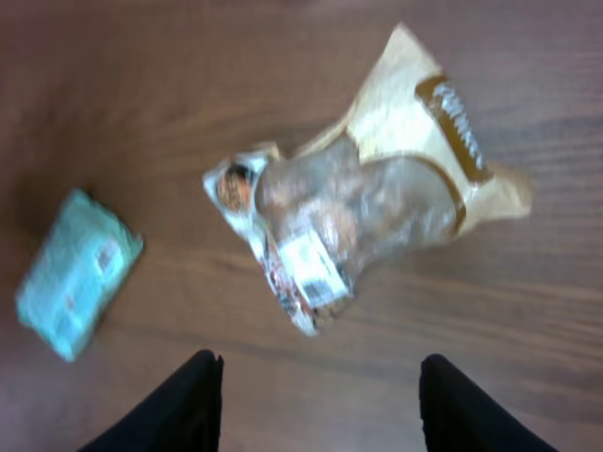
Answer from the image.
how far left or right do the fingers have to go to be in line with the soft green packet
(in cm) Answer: left by 20.8
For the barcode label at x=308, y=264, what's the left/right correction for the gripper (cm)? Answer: left by 1.7
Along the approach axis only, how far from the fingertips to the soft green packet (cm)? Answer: 23.3
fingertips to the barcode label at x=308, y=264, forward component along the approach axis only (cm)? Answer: 17.1
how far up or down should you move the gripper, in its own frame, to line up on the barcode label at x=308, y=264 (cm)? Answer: down by 7.0
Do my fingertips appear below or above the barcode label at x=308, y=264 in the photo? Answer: below
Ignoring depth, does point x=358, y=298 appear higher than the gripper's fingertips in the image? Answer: yes
